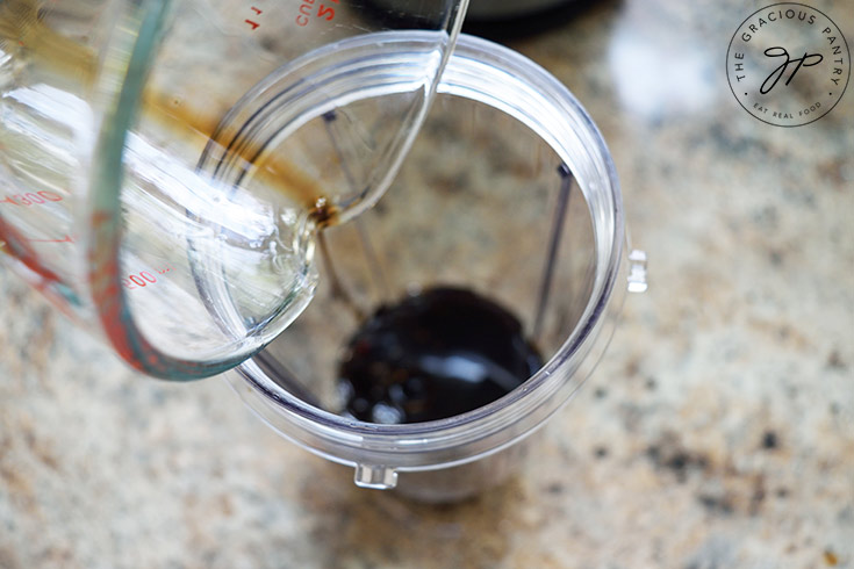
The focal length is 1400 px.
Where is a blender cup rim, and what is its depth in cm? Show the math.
Location: (552, 368)
Opposite edges: (385, 462), (583, 110)
Size in the image = √((583 − 385)² + (462 − 110)²) = 404 px
Physical size ≈ 9.8 cm
Depth = focal length × physical size / size in the image = 1400 × 9.8 / 404 = 34.0 cm
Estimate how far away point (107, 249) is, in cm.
26.9
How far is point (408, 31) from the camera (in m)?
0.372
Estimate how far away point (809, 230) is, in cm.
42.6
